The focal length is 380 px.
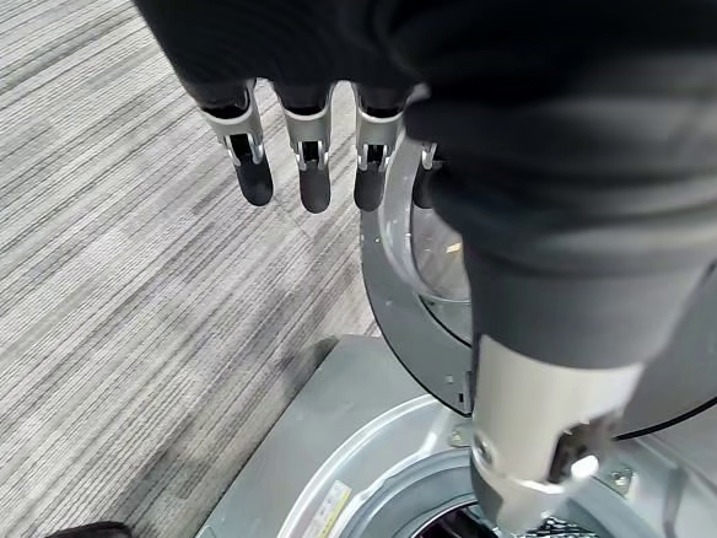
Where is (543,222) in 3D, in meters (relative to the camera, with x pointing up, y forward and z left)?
(0.006, 0.055, -0.026)

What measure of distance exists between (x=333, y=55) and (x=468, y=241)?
1.57 inches

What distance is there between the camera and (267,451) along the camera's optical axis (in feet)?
1.945

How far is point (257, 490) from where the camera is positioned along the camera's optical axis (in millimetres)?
535

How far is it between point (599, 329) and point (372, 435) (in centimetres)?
47.4

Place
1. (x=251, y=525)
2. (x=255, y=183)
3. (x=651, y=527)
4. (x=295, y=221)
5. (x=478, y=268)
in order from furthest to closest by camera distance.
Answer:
(x=295, y=221)
(x=251, y=525)
(x=651, y=527)
(x=255, y=183)
(x=478, y=268)

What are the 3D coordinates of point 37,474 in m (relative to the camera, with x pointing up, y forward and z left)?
(-0.259, 0.471, 0.403)

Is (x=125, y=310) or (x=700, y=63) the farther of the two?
(x=125, y=310)

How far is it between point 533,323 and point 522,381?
1.4cm

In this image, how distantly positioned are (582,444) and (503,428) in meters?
0.015

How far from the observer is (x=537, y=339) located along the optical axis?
0.065 metres

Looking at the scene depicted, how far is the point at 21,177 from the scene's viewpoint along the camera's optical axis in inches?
19.66

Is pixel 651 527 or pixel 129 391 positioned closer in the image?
pixel 651 527

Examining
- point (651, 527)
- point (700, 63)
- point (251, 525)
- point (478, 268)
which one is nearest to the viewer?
point (700, 63)

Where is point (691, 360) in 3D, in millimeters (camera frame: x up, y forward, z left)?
(-64, 264, -233)

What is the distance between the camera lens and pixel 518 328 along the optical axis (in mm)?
66

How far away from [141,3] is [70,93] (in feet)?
2.054

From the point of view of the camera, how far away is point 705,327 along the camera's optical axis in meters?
0.259

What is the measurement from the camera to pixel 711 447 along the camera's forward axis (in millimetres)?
278

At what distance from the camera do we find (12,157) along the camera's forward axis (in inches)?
19.55

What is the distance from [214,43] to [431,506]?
473 millimetres

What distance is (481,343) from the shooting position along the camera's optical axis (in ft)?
0.253

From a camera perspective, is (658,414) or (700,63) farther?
(658,414)
